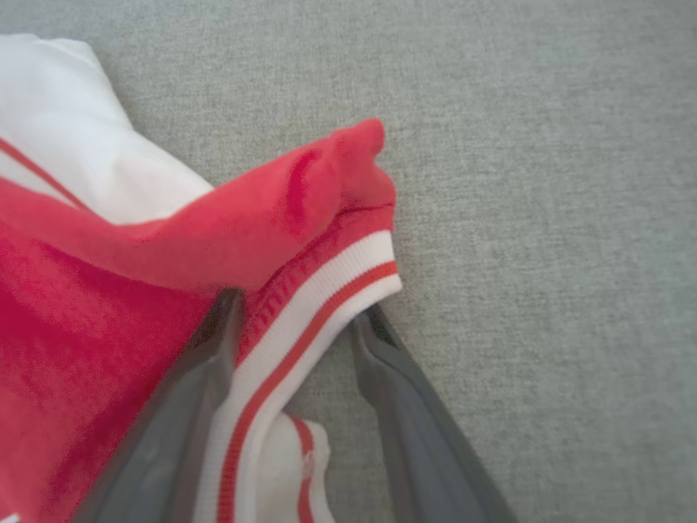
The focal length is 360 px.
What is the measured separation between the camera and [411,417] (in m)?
0.069

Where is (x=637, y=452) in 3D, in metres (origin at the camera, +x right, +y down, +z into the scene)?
(0.074, 0.049, 0.092)

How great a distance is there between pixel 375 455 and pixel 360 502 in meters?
0.013

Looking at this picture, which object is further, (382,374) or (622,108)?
(622,108)

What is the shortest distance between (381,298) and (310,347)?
0.024 meters

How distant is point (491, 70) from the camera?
12.7 cm

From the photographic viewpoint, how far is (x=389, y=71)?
129mm

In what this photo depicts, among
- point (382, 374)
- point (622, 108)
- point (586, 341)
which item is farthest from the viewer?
point (622, 108)

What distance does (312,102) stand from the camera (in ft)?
0.414

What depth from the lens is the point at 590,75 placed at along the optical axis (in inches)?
4.94

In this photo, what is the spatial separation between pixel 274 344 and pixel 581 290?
86mm

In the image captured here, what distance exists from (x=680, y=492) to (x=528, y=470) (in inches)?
1.51

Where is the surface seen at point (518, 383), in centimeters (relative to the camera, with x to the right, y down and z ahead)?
(4.5, 3.3, 9.7)

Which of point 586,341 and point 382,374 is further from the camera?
point 586,341

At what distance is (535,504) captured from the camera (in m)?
0.089

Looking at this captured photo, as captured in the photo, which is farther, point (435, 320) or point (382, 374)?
point (435, 320)

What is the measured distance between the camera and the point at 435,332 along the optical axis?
10.1 cm

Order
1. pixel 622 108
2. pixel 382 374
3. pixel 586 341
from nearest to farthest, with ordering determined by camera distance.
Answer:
pixel 382 374
pixel 586 341
pixel 622 108

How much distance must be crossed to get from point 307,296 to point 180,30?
128 mm

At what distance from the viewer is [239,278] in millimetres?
94

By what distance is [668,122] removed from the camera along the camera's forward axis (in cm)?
11.9

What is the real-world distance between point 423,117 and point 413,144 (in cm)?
1.1

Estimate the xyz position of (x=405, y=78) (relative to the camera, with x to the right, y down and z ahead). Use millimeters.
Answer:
(19, -62, 128)
